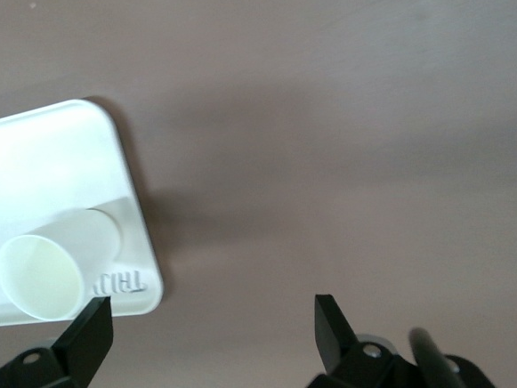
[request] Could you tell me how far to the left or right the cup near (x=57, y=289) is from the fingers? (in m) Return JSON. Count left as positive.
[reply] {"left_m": 0.138}
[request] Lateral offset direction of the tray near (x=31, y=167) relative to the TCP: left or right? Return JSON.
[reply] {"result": "left"}
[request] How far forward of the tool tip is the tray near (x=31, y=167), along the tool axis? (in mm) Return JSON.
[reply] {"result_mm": 181}
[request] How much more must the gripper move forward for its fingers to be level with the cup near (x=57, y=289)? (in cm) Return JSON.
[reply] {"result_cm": 12.0}
